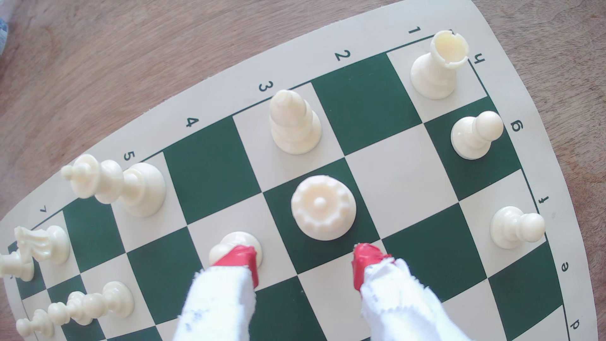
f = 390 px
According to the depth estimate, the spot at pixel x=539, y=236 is 12.7 cm from the camera.
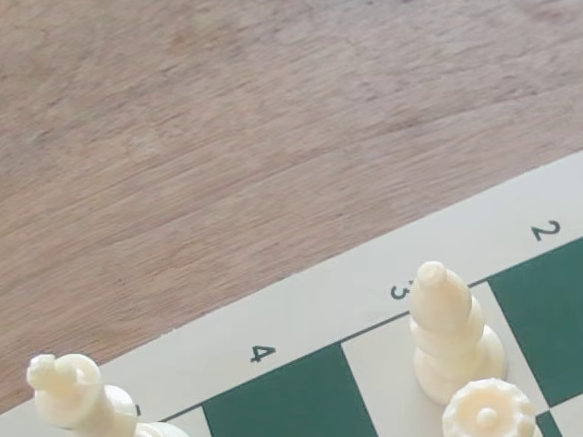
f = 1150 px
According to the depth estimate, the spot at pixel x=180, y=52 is 34.3 cm from the camera.
